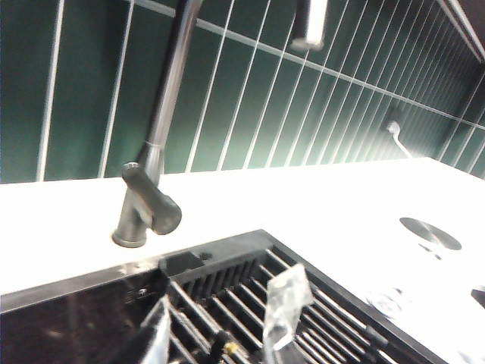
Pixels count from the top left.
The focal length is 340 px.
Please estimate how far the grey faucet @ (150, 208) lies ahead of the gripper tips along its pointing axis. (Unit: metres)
0.252 m
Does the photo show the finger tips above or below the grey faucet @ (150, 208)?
below
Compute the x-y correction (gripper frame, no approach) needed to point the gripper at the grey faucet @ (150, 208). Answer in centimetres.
left: 10.2 cm / down: 12.9 cm
